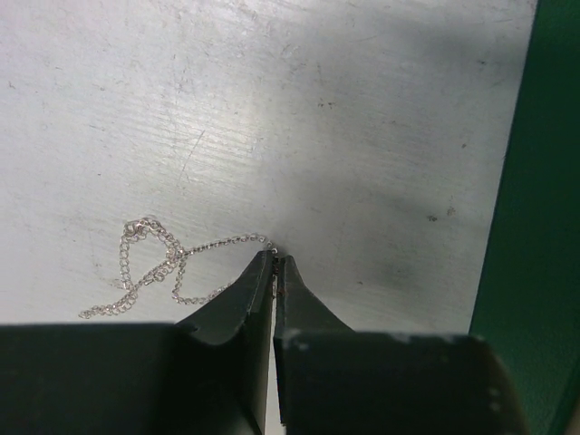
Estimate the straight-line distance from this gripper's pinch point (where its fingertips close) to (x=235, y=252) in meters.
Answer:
0.018

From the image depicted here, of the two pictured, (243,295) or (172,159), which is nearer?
(243,295)

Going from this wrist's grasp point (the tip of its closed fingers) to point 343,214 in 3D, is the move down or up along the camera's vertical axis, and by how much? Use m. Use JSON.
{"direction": "up", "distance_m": 0.020}

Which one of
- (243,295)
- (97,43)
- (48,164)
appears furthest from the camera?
(48,164)

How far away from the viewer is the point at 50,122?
13.2 centimetres

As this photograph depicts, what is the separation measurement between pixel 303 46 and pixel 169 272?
107 millimetres

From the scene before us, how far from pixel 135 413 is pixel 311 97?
109 millimetres

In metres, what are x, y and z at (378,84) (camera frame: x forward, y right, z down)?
(0.115, 0.029, -0.044)

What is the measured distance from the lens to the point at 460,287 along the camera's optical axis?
14.8 cm

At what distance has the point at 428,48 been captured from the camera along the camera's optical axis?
0.109 meters

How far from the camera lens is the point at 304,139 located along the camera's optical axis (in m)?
0.126

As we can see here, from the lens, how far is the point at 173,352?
1.30 inches

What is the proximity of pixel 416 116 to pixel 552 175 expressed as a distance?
43 millimetres

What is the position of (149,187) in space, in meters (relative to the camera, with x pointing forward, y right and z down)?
(0.140, -0.054, -0.014)

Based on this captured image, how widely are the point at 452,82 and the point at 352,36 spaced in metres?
0.035

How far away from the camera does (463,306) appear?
15.2 cm

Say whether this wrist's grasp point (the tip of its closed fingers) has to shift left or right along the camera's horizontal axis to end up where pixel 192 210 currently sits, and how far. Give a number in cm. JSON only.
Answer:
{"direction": "left", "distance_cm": 3.3}

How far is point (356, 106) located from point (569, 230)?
70mm

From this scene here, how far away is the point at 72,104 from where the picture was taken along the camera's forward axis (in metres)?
0.128

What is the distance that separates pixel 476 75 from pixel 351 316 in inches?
4.17

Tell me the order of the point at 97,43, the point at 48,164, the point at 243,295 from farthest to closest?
the point at 48,164
the point at 97,43
the point at 243,295

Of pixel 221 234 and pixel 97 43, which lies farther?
pixel 221 234

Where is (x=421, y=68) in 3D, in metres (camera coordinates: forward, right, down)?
(0.112, 0.042, -0.048)

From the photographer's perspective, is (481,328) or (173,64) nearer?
(173,64)

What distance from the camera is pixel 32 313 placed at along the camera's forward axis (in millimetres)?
178

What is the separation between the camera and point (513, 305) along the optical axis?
0.386 feet

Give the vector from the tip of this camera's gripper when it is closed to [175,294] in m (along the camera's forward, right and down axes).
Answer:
(0.014, -0.047, 0.017)
